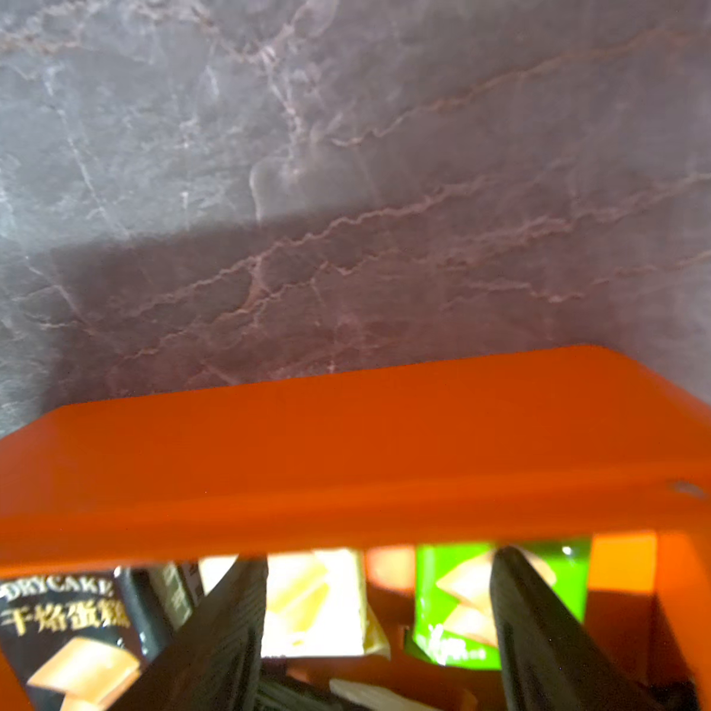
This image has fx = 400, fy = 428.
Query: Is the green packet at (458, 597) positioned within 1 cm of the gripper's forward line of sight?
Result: No.
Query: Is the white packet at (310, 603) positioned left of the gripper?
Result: Yes.
